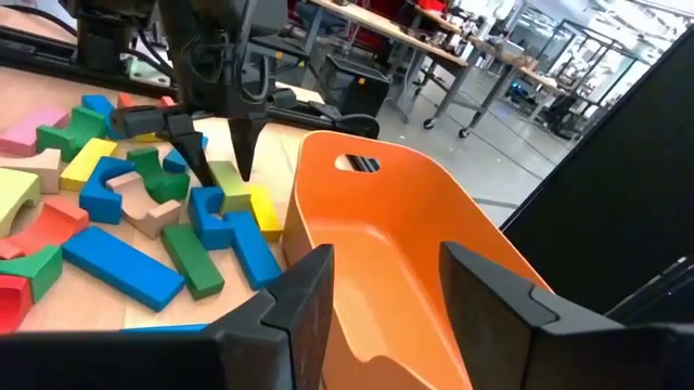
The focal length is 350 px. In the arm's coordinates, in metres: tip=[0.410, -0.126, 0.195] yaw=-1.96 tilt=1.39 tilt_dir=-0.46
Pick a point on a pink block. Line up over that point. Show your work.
Pink block: at (17, 139)
Where the gripper would land: below the image
Gap right in the image ≈ -0.273 m
Gap up in the image ≈ 0.215 m
Image right, in the arm's axes = (cos(yaw), sin(yaw)) = (cos(-1.96), sin(-1.96)) = (-0.379, -0.925)
Image up, in the arm's axes = (-sin(yaw), cos(yaw)) = (0.925, -0.379)
Move = gap right * image right + gap up * image up = -0.273 * (-0.379, -0.925) + 0.215 * (0.925, -0.379) = (0.302, 0.171) m
Target = tip + move = (0.410, -0.126) + (0.302, 0.171) = (0.712, 0.045) m
Distance to move = sqrt(0.302^2 + 0.171^2) = 0.347 m
Already lined up (within 0.02 m)? 0.347 >= 0.02, so no
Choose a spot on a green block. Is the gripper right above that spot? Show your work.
Green block: at (189, 255)
Where the gripper would land: below the image
Gap right in the image ≈ -0.090 m
Gap up in the image ≈ 0.146 m
Image right, in the arm's axes = (cos(yaw), sin(yaw)) = (cos(-1.96), sin(-1.96)) = (-0.379, -0.925)
Image up, in the arm's axes = (-sin(yaw), cos(yaw)) = (0.925, -0.379)
Move = gap right * image right + gap up * image up = -0.090 * (-0.379, -0.925) + 0.146 * (0.925, -0.379) = (0.169, 0.028) m
Target = tip + move = (0.410, -0.126) + (0.169, 0.028) = (0.579, -0.098) m
Distance to move = sqrt(0.169^2 + 0.028^2) = 0.171 m
Lined up (within 0.02 m)? 0.171 >= 0.02, so no
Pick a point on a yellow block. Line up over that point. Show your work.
Yellow block: at (100, 147)
Where the gripper would land: below the image
Gap right in the image ≈ -0.217 m
Gap up in the image ≈ 0.242 m
Image right, in the arm's axes = (cos(yaw), sin(yaw)) = (cos(-1.96), sin(-1.96)) = (-0.379, -0.925)
Image up, in the arm's axes = (-sin(yaw), cos(yaw)) = (0.925, -0.379)
Move = gap right * image right + gap up * image up = -0.217 * (-0.379, -0.925) + 0.242 * (0.925, -0.379) = (0.306, 0.109) m
Target = tip + move = (0.410, -0.126) + (0.306, 0.109) = (0.716, -0.017) m
Distance to move = sqrt(0.306^2 + 0.109^2) = 0.325 m
Already lined up (within 0.02 m)? 0.325 >= 0.02, so no
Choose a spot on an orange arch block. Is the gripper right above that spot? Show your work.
Orange arch block: at (61, 221)
Where the gripper would land: below the image
Gap right in the image ≈ -0.183 m
Gap up in the image ≈ 0.132 m
Image right, in the arm's axes = (cos(yaw), sin(yaw)) = (cos(-1.96), sin(-1.96)) = (-0.379, -0.925)
Image up, in the arm's axes = (-sin(yaw), cos(yaw)) = (0.925, -0.379)
Move = gap right * image right + gap up * image up = -0.183 * (-0.379, -0.925) + 0.132 * (0.925, -0.379) = (0.191, 0.119) m
Target = tip + move = (0.410, -0.126) + (0.191, 0.119) = (0.601, -0.007) m
Distance to move = sqrt(0.191^2 + 0.119^2) = 0.225 m
Lined up (within 0.02 m)? 0.225 >= 0.02, so no
